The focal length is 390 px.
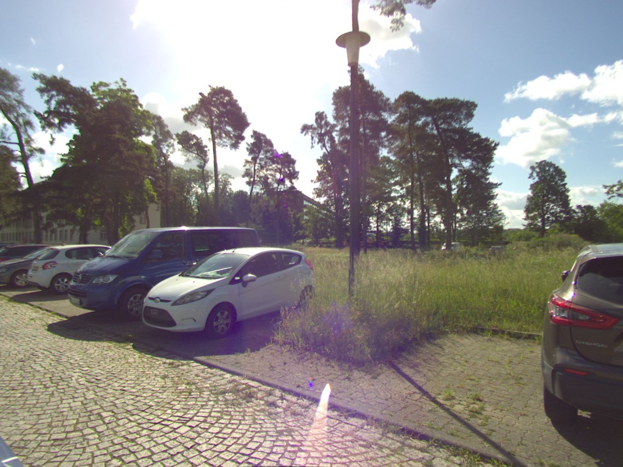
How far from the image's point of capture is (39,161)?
134ft

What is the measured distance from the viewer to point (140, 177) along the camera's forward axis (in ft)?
99.3

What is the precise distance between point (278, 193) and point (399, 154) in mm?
23674

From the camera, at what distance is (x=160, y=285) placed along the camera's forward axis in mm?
6982

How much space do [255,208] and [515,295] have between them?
213 feet

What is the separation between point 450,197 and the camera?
47.7 m

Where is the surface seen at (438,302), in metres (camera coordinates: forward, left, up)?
(7.89, -2.50, -1.32)

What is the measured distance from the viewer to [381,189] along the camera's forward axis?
210 ft

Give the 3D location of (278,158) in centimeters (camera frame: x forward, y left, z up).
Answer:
(7308, 634, 1385)

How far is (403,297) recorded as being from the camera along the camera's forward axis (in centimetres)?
665

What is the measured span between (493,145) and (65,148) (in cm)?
4425

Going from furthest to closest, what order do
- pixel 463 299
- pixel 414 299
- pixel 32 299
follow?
pixel 32 299
pixel 463 299
pixel 414 299

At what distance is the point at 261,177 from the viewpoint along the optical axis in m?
73.7

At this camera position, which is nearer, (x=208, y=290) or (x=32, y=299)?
(x=208, y=290)

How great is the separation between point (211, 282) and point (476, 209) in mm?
45565

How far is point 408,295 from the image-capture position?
694 centimetres

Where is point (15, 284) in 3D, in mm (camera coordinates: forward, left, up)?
(12826, 10252, -1723)

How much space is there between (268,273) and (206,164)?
189 ft

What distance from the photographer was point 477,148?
4283 cm

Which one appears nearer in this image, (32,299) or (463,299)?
(463,299)

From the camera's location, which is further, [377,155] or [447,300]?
[377,155]

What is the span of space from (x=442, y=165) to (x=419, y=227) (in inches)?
332

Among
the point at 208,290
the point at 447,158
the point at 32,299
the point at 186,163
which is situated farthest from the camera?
the point at 186,163
